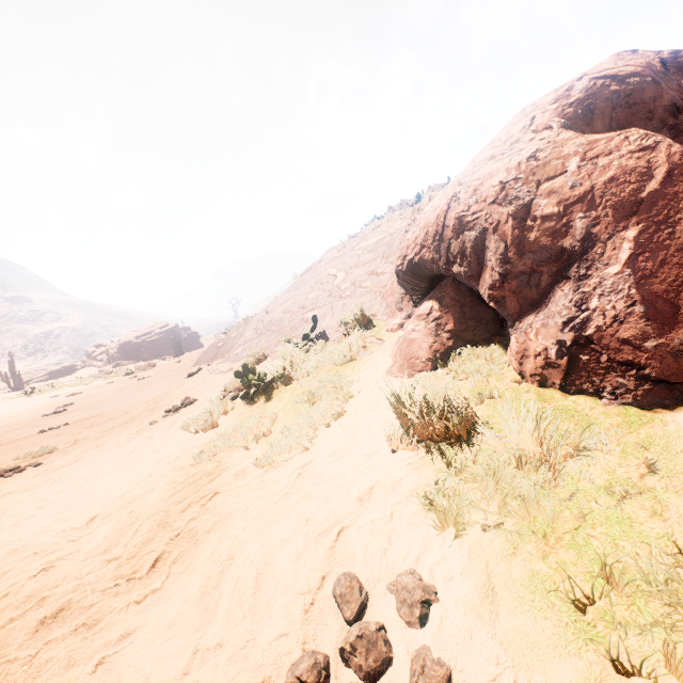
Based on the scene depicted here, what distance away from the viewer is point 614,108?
2859 mm

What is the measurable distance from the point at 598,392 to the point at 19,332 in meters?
94.6

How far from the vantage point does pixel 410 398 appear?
254cm

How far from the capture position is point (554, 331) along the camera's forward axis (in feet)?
7.49

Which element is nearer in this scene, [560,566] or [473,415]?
[560,566]

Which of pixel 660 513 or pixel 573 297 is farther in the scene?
pixel 573 297

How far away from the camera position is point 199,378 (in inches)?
364

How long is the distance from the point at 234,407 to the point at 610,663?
4.61 metres

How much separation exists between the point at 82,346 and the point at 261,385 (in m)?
83.0

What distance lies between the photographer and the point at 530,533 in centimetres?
152

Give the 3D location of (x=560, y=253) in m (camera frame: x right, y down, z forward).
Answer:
(1.49, -0.60, 2.32)

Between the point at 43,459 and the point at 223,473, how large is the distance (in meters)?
4.65

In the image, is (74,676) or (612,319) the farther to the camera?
(612,319)

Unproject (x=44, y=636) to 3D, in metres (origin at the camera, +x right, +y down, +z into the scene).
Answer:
(-1.67, 1.66, 1.92)

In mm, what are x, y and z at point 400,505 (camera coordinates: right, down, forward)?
(341, 944, 1969)

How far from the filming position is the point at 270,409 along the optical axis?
14.2ft

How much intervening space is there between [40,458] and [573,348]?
7858 millimetres

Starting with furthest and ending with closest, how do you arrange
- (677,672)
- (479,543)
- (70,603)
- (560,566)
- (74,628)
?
(70,603)
(74,628)
(479,543)
(560,566)
(677,672)

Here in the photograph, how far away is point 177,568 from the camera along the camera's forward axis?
6.97 ft

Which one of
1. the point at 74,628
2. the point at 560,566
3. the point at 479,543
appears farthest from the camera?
the point at 74,628

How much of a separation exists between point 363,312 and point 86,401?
1244cm

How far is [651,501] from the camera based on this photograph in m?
1.47

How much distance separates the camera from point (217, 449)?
375 centimetres
